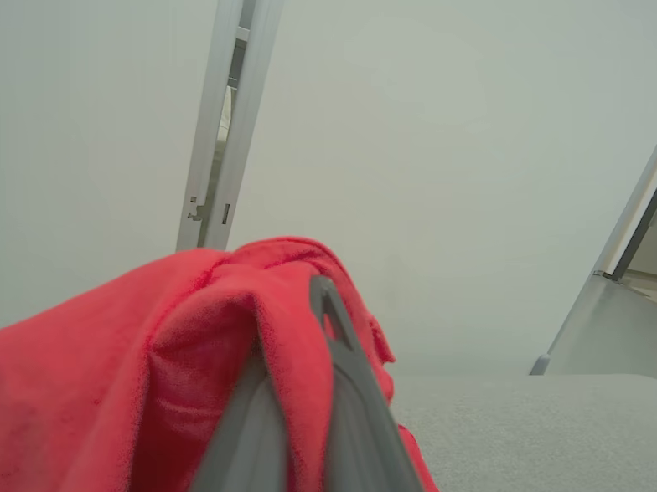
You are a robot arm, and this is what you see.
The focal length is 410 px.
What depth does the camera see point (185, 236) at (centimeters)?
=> 66.4 cm or so.
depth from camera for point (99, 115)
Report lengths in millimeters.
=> 546 mm from the camera.
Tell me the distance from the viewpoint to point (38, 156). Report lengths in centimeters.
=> Approximately 53.8 cm.
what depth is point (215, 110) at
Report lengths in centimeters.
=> It's roughly 60.4 cm from the lens.
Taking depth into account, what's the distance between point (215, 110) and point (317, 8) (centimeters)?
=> Somewhere around 20.0 cm.
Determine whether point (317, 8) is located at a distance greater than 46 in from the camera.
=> nope
